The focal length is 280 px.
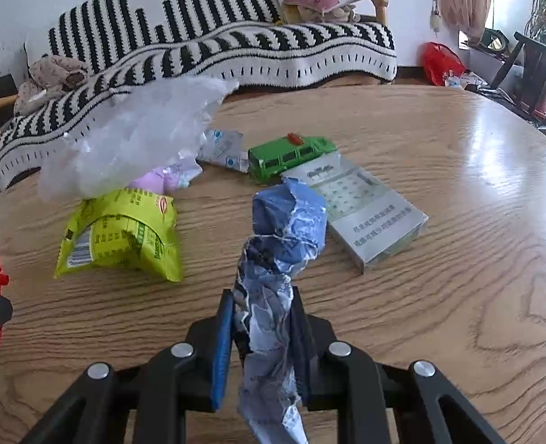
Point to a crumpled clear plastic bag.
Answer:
(133,147)

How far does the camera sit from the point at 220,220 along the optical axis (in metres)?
0.205

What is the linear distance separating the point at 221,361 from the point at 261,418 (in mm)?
42

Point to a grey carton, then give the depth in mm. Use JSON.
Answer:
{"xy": [368, 215], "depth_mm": 171}

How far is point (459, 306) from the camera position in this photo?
0.130 metres

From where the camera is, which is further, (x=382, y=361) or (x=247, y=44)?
(x=247, y=44)

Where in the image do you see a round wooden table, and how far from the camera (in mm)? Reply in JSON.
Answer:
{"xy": [485, 296], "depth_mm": 130}

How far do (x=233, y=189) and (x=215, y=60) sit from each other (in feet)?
2.386

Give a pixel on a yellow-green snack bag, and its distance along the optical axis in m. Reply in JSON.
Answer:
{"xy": [122, 240], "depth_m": 0.148}

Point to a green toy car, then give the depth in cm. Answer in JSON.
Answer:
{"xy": [291, 156], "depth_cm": 22.1}

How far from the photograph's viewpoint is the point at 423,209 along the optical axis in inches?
7.42

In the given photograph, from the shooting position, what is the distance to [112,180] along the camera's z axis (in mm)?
140

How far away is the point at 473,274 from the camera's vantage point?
0.468ft

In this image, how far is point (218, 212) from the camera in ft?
0.695

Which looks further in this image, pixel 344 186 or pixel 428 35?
pixel 428 35

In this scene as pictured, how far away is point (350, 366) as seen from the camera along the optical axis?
7.0 cm

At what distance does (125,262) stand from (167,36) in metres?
1.301

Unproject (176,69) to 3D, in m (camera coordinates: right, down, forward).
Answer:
(-0.298, -0.484, 0.740)

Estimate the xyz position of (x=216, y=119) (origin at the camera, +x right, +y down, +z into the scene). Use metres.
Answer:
(-0.074, -0.137, 0.346)

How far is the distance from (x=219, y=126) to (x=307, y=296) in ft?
0.837

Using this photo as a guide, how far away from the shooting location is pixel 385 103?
1.102 feet
